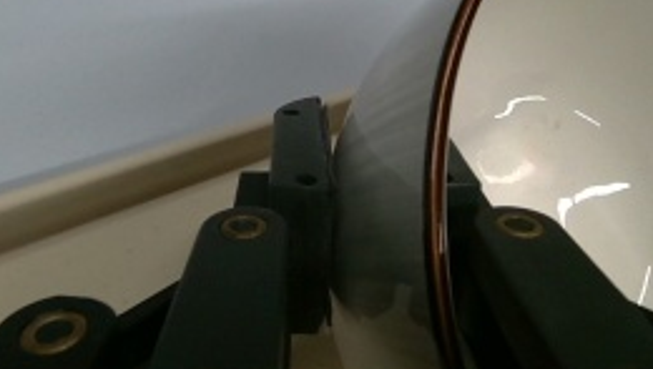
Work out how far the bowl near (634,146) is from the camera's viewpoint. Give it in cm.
16.5
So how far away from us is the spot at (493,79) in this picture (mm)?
152
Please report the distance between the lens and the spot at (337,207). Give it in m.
0.093
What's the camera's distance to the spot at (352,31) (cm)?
15.8
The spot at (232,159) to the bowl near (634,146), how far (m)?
0.122
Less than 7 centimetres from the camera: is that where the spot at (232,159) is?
nope
